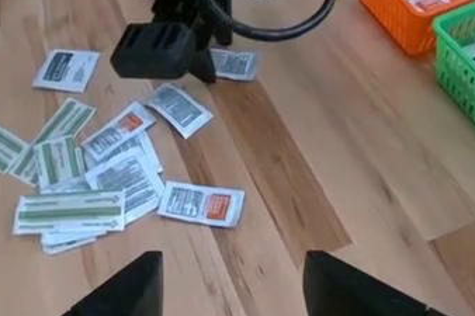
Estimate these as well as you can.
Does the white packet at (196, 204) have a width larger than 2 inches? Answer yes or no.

no

